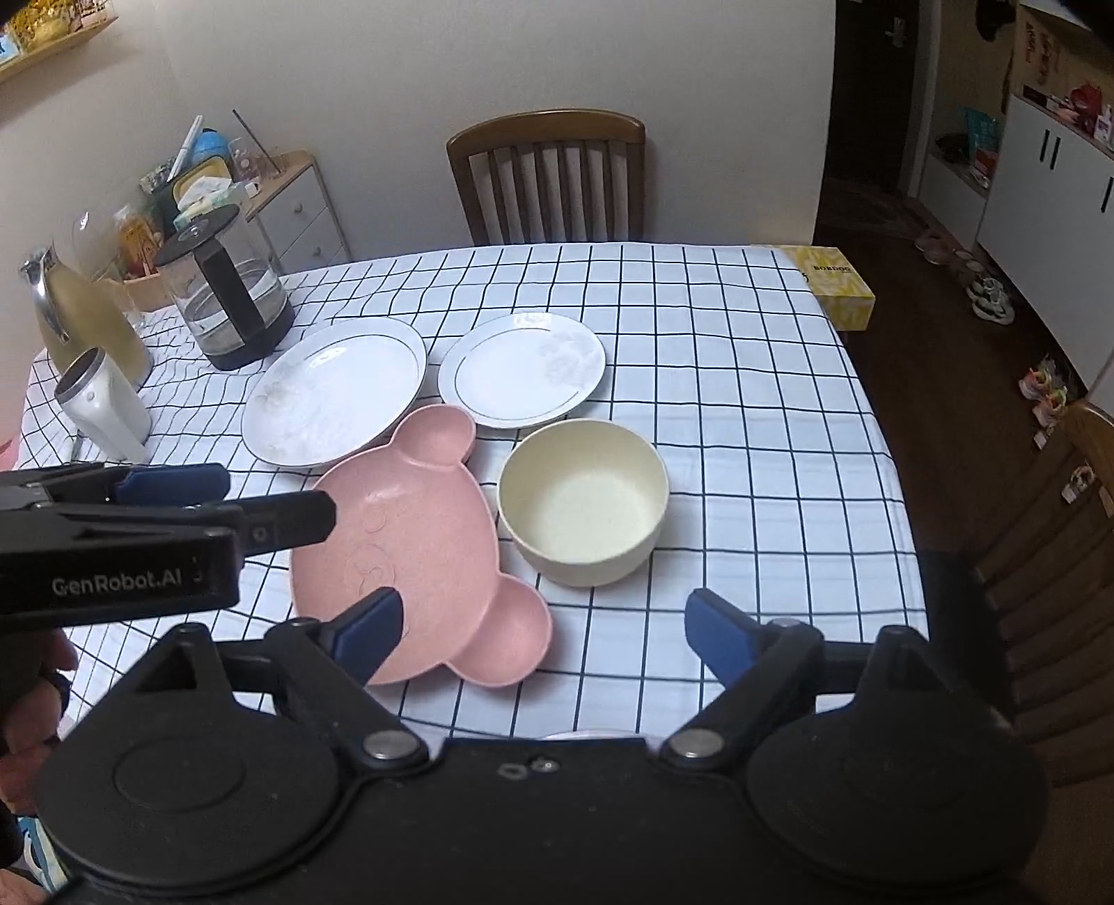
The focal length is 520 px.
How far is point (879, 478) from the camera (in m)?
0.369
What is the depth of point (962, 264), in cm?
166.1
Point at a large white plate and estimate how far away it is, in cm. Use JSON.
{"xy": [335, 390], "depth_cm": 51.1}
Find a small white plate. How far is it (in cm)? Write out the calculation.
Pixel: (523, 370)
Opposite edges: (438, 379), (606, 362)
Size in the image = sqrt((606 - 438)^2 + (379 - 362)^2) = 169 px
Physical size: about 15.9 cm
Depth = focal length * physical size / size in the image = 520 * 15.9 / 169 = 48.9 cm
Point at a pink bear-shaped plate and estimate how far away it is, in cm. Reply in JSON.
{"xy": [411, 537], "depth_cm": 39.3}
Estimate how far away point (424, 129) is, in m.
1.039
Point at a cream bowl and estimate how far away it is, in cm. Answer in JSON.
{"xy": [585, 502], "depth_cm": 39.7}
